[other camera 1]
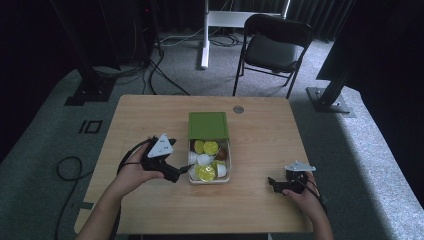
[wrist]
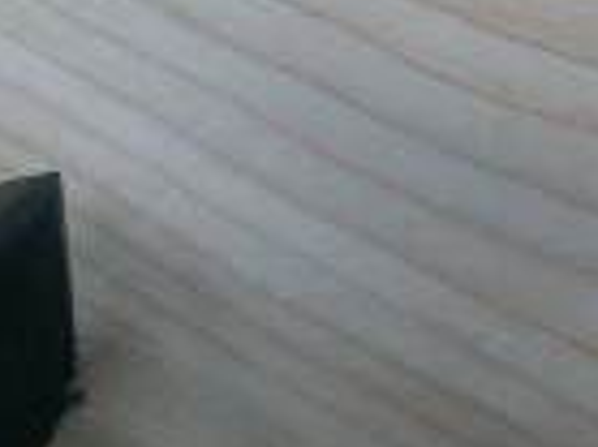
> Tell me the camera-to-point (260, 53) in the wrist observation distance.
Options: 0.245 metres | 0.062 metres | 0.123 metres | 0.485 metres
0.123 metres
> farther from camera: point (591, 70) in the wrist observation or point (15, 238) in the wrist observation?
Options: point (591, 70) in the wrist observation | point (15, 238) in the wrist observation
point (591, 70) in the wrist observation
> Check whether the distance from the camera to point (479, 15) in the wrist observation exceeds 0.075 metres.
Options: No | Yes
Yes
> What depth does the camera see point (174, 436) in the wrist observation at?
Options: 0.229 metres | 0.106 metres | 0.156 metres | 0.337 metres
0.106 metres
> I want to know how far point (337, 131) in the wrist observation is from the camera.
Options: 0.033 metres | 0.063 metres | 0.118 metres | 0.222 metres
0.118 metres
